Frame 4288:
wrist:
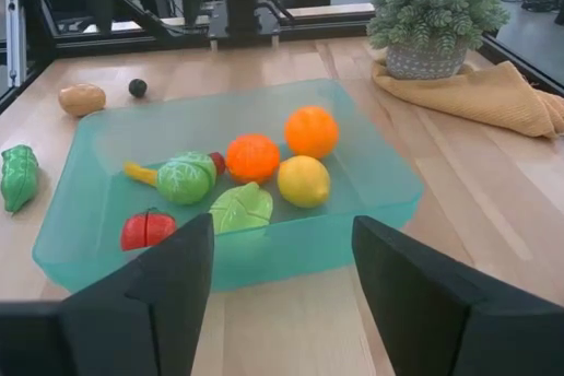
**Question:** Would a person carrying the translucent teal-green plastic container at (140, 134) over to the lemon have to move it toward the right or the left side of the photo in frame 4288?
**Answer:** right

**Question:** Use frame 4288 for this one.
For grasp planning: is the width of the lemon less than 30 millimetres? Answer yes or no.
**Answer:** no

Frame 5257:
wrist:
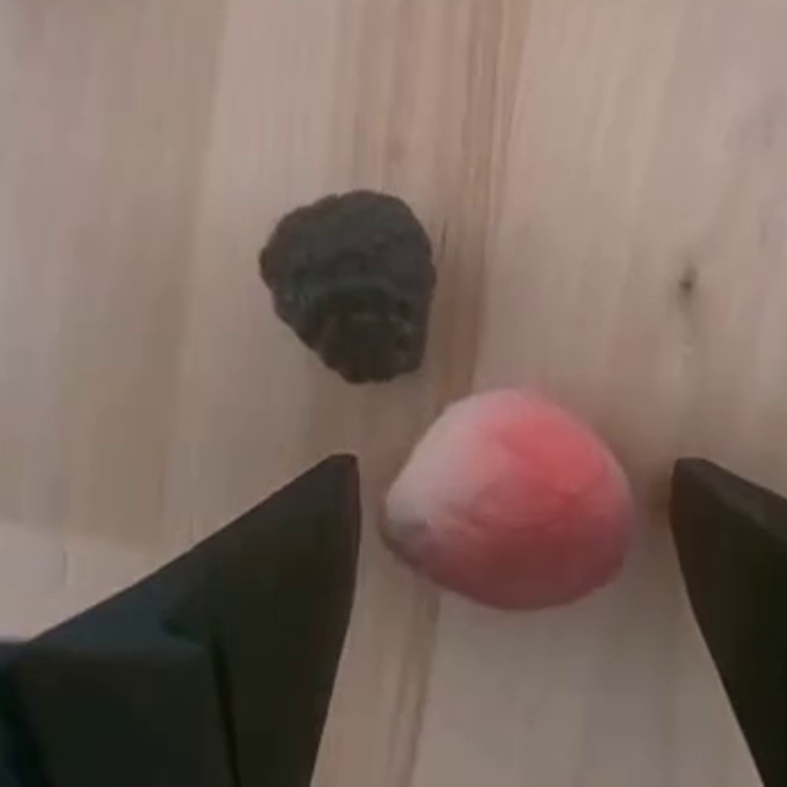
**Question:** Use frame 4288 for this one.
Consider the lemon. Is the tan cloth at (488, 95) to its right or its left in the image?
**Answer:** right

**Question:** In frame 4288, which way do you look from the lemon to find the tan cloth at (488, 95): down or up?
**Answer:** up

